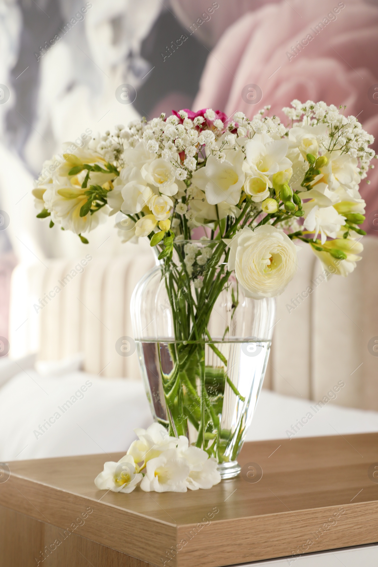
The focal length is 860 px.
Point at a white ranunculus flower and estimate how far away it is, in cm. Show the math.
Position in the image: (263, 261)
Edge pixels: (254, 229), (273, 296)
Apparent size = √((273 − 254)² + (296 − 229)²) = 70 px
Physical size ≈ 5.8 cm
Depth = focal length × physical size ÷ apparent size = 860 × 5.8 ÷ 70 = 71.3 cm
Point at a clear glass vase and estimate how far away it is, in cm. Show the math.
Position in the image: (202, 349)
Edge pixels: (185, 241), (222, 476)
Apparent size = √((222 − 185)² + (476 − 241)²) = 238 px
Physical size ≈ 21.3 cm
Depth = focal length × physical size ÷ apparent size = 860 × 21.3 ÷ 238 = 77.0 cm
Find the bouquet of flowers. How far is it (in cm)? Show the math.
Position in the image: (220, 185)
Edge pixels: (36, 182), (356, 188)
Apparent size = √((356 − 36)² + (188 − 182)²) = 320 px
Physical size ≈ 28.1 cm
Depth = focal length × physical size ÷ apparent size = 860 × 28.1 ÷ 320 = 75.5 cm
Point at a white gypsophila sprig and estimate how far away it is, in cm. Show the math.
Position in the image: (336, 130)
Edge pixels: (292, 101), (372, 156)
Apparent size = √((372 − 292)² + (156 − 101)²) = 97 px
Physical size ≈ 8.7 cm
Depth = focal length × physical size ÷ apparent size = 860 × 8.7 ÷ 97 = 77.1 cm
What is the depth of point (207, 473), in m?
0.740
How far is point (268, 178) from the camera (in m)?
0.729
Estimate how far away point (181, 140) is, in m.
0.729
